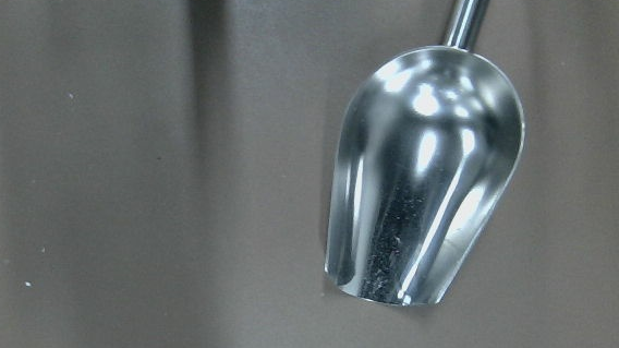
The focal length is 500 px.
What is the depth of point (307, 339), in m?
0.32
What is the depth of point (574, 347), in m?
0.31
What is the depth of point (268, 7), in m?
0.30
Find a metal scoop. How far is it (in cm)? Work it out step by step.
Location: (434, 133)
Edges: (343, 123), (517, 160)
Size in pixels = √((517 - 343)² + (160 - 123)²) = 178 px
Real size ≈ 10.0 cm
Distance = focal length × real size / size in pixels = 500 × 10.0 / 178 = 28.1 cm
